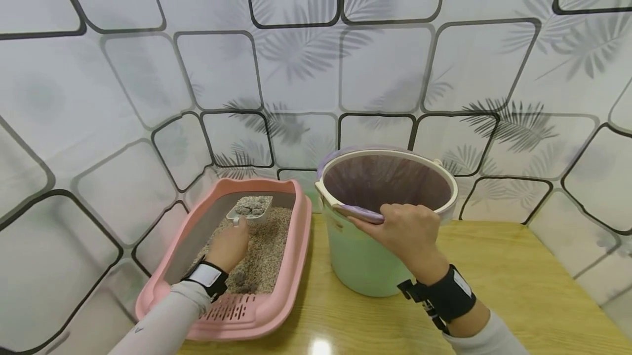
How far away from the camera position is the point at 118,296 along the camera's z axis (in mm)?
472

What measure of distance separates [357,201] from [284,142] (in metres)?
0.275

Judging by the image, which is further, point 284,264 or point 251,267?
point 251,267

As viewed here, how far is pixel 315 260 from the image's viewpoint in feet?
2.137

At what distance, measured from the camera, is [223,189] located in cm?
71.1

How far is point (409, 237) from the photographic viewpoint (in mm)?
335

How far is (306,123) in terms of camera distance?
0.634 metres

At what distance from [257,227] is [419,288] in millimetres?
512

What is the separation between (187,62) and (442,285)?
71.1 cm

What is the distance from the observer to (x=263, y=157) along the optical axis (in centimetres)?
71.8

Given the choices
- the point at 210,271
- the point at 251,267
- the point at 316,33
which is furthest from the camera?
the point at 251,267

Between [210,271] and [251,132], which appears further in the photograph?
[251,132]

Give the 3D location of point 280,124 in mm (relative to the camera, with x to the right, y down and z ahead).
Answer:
(-95, -159, 645)

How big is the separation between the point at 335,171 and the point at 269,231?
13.28 inches

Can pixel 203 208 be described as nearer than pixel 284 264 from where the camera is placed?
No

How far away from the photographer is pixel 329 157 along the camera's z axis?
1.722ft

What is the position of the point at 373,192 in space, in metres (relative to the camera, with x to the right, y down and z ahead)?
(0.147, 0.045, 0.595)

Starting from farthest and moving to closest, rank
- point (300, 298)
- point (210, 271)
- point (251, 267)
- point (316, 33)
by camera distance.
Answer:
point (251, 267) > point (300, 298) > point (316, 33) > point (210, 271)

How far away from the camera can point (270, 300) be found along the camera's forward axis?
1.473ft

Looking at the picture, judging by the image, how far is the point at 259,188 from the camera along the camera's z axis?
2.374 ft

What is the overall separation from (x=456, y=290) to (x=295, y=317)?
0.362 metres

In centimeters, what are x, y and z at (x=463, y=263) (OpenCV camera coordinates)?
(39.4, 25.6, 62.9)

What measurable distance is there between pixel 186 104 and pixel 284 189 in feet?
1.206
